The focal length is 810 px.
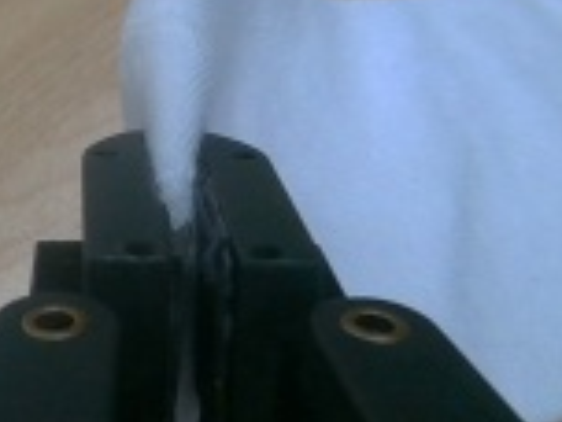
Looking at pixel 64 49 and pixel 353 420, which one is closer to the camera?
pixel 353 420

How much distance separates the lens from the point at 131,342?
0.083m

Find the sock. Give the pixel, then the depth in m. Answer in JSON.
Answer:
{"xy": [441, 183], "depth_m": 0.151}

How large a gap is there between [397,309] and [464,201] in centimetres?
7.2

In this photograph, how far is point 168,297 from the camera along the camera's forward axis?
0.084 m

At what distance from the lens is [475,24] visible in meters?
0.170

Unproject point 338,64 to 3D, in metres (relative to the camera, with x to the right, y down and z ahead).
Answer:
(0.010, -0.027, 0.155)

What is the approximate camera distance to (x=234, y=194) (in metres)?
0.098

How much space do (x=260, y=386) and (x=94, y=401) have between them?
26mm

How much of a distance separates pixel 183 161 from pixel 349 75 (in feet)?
0.171

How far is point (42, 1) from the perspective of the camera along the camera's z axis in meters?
0.151

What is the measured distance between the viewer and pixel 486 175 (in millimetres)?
154

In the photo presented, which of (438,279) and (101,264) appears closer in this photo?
(101,264)

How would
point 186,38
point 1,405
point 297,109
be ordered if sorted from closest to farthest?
point 1,405 → point 186,38 → point 297,109

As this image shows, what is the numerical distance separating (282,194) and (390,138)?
0.058 meters

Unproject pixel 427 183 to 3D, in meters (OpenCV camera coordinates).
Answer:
(0.025, -0.005, 0.150)

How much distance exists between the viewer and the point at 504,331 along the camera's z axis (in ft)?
0.461

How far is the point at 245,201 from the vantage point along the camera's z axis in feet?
0.315
